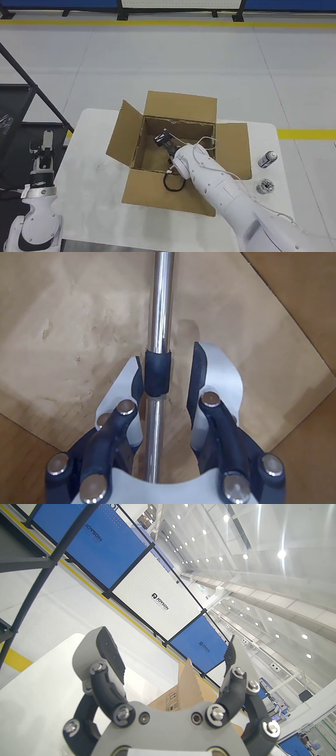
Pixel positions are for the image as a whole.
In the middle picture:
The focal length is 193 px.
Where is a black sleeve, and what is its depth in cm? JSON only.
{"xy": [157, 373], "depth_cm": 14.3}
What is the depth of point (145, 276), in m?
0.14
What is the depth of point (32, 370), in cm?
14.7
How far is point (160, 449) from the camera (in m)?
0.17
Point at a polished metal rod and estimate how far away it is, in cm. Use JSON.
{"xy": [164, 271], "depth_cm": 13.1}
